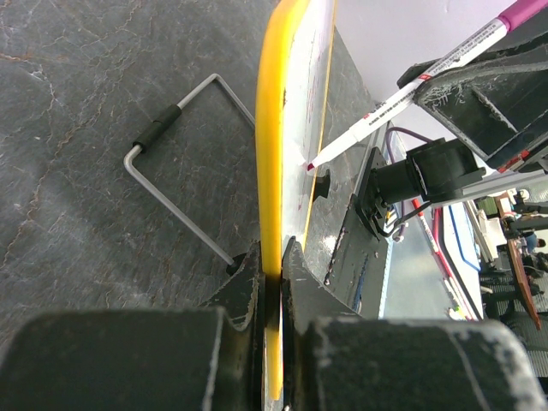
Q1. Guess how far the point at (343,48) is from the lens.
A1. About 67.5 centimetres.

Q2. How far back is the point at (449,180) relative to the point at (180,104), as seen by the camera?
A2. Around 19.0 centimetres deeper.

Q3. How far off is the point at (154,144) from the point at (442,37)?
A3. Straight line: 64.5 centimetres.

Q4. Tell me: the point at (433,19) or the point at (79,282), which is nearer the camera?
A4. The point at (79,282) is closest.

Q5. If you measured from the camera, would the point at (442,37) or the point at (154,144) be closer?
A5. That would be the point at (154,144).

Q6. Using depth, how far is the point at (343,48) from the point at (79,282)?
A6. Close to 65.9 centimetres.

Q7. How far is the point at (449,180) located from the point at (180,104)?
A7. About 36.8 centimetres apart.

